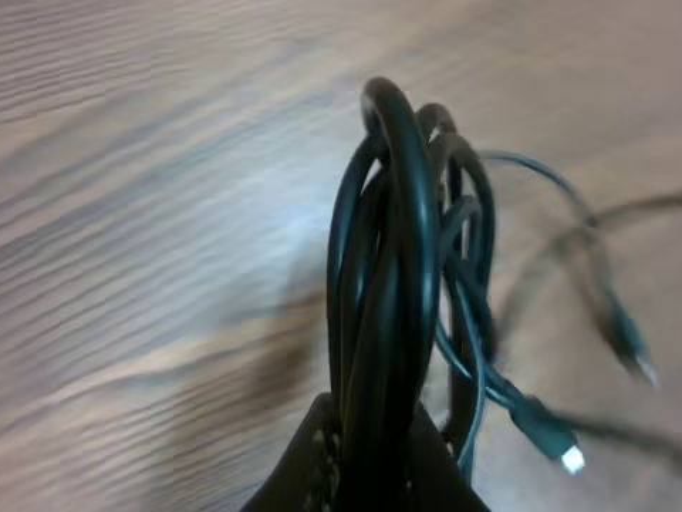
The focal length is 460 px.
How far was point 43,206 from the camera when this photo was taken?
220 mm

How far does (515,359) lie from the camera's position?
0.23 m

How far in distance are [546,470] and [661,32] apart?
272mm

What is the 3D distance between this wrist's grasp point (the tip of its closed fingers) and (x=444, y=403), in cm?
14.5

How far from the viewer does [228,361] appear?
219mm

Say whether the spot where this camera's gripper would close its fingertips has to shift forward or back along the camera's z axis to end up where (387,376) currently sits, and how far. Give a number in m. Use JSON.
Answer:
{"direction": "back", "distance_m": 0.020}

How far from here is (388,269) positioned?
0.249 ft

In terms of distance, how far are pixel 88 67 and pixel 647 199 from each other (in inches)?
12.05

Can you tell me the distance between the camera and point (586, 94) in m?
0.26

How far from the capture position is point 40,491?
20.5 centimetres

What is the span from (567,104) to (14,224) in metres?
0.29

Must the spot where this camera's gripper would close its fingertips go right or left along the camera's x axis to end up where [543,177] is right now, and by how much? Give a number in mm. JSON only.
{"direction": "right", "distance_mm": 106}

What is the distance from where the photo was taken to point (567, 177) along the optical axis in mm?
251

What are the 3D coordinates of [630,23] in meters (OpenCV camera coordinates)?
(0.179, -0.144, 0.269)

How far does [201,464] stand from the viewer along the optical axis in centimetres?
21.3

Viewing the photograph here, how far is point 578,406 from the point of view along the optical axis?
235 millimetres

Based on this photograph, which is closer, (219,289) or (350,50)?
(219,289)

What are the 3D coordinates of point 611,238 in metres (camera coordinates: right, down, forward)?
(0.154, -0.010, 0.250)

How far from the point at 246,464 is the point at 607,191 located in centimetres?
24.0

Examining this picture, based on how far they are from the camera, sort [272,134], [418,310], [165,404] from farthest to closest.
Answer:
[272,134] → [165,404] → [418,310]

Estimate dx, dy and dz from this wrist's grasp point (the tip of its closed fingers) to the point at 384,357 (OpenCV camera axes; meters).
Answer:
(0.000, -0.017, -0.020)

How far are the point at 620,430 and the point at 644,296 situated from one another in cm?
7.5

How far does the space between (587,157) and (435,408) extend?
166mm

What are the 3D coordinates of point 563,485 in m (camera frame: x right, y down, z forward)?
(0.115, 0.119, 0.229)

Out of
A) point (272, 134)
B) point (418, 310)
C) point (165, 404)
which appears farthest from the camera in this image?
point (272, 134)

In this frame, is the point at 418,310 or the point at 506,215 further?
the point at 506,215
